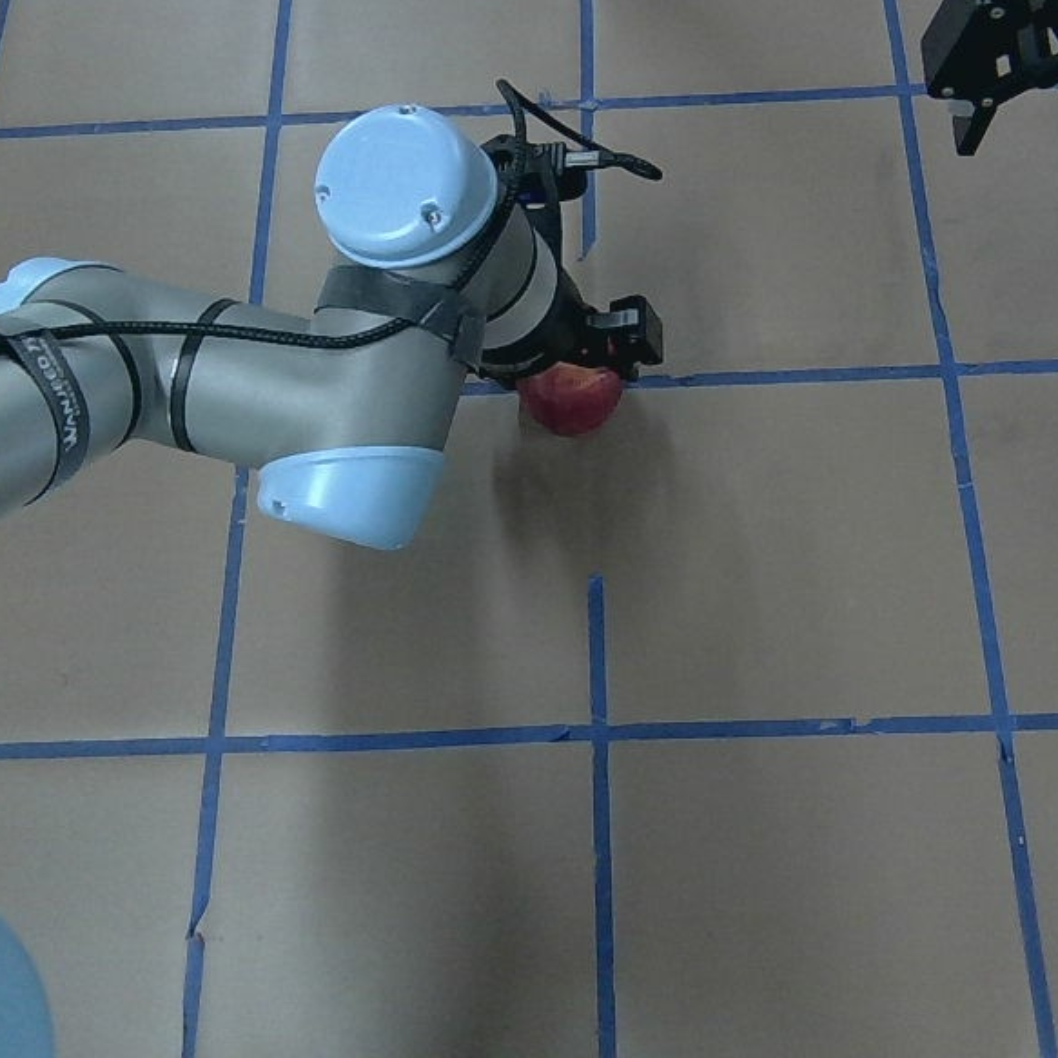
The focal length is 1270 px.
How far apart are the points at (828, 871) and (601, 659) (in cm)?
18.2
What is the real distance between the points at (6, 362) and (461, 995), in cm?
45.4
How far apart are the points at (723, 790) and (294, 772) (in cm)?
26.3
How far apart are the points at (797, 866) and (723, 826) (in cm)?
4.8
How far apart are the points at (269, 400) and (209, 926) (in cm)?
37.2
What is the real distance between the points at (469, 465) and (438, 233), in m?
0.332
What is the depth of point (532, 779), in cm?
77.4
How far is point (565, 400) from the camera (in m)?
0.825
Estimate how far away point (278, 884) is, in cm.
75.9
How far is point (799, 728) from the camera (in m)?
0.775
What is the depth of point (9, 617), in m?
0.836
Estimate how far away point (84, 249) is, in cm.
95.2
